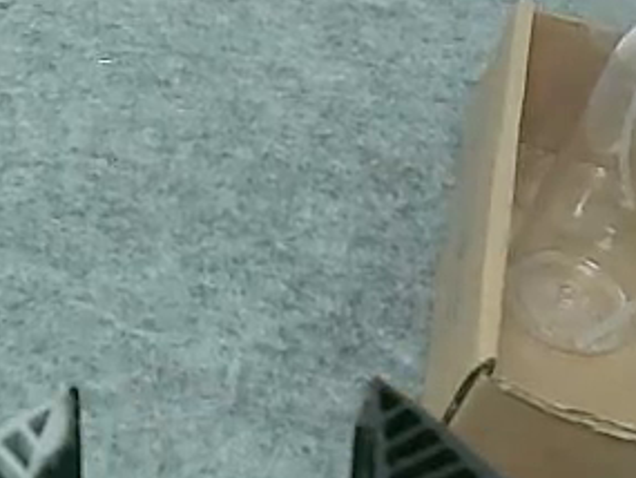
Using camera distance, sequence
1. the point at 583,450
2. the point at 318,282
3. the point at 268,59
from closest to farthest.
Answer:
the point at 583,450, the point at 318,282, the point at 268,59

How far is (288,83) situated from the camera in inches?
14.84

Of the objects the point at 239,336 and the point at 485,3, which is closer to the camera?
the point at 239,336

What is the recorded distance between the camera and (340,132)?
361 millimetres

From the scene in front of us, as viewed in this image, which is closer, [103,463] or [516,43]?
[103,463]

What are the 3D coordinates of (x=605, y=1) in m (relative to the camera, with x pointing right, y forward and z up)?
(0.127, 0.474, 0.106)

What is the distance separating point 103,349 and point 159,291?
28 mm

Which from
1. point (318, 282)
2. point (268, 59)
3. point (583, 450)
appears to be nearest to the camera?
point (583, 450)

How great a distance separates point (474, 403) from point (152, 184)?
0.14 metres

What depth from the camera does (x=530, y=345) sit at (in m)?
0.31

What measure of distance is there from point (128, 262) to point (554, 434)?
132 mm

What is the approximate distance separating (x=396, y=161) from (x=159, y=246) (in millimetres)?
96

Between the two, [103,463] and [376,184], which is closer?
[103,463]

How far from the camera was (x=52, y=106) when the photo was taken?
340 millimetres

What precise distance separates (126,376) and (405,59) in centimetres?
19.4

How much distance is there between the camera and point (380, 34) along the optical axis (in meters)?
0.41

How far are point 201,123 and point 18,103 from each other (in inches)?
2.50

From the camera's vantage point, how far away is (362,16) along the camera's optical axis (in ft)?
1.38

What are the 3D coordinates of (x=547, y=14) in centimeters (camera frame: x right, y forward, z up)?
(7.3, 33.8, 7.2)

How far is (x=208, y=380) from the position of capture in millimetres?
270

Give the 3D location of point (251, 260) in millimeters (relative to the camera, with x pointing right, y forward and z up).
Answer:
(-20, 306, -6)

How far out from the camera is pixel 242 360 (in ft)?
0.91

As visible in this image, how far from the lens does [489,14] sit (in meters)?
0.44
